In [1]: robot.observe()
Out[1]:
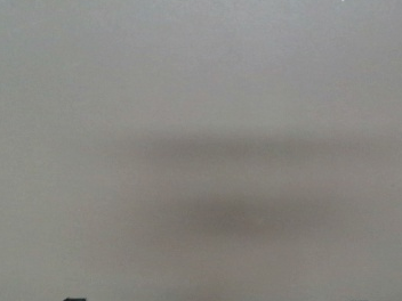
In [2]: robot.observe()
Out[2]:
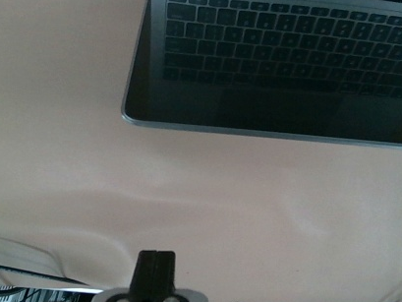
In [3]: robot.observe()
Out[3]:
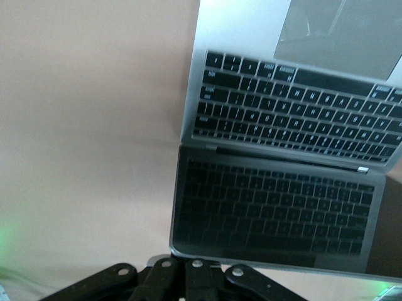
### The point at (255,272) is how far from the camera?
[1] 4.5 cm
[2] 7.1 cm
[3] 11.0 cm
[3] 11.0 cm

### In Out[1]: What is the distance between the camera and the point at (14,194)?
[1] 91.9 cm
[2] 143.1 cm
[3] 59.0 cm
[3] 59.0 cm

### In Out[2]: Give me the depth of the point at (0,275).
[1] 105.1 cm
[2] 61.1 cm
[2] 61.1 cm

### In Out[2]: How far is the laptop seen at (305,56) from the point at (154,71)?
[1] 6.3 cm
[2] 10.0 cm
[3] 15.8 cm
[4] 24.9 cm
[2] 10.0 cm

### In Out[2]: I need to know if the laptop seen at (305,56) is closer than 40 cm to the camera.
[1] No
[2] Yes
[2] Yes

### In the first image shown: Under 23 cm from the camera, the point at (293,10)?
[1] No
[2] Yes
[1] No

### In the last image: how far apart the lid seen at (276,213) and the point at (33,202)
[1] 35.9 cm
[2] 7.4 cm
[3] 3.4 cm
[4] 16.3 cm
[1] 35.9 cm

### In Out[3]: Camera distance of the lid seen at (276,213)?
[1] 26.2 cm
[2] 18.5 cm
[1] 26.2 cm

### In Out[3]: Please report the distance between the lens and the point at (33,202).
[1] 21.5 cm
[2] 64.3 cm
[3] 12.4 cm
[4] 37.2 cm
[4] 37.2 cm

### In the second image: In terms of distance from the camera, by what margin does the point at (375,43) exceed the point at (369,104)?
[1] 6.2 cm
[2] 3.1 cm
[1] 6.2 cm

